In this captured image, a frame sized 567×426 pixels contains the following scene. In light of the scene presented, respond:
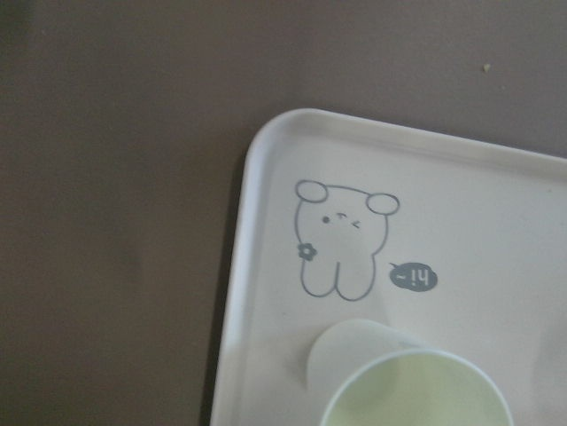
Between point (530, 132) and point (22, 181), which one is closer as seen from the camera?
point (22, 181)

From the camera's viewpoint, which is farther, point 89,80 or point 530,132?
point 530,132

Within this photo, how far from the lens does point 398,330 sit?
24.3 centimetres

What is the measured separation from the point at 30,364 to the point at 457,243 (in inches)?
9.99

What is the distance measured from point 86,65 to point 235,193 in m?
0.108

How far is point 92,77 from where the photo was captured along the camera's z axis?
22.8 centimetres

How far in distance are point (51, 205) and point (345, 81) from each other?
7.10 inches

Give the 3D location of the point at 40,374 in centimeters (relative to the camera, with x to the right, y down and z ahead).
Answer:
(-13.5, 8.8, 22.7)

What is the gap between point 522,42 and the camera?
249 mm

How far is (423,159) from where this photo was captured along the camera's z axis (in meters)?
0.244

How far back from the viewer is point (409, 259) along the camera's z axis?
24.4cm

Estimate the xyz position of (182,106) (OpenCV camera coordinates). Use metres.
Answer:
(-0.057, -0.061, 0.232)

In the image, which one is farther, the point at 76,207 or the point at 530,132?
the point at 530,132

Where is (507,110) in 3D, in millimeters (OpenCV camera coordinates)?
(135, -63, 248)

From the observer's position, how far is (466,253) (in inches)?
9.70

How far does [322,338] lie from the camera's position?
238 millimetres

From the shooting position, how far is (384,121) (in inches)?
9.53

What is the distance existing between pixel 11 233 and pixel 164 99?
0.367 feet

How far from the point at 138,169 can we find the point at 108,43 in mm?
72

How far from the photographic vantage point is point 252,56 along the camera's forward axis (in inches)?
9.26

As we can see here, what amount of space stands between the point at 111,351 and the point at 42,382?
4.1cm
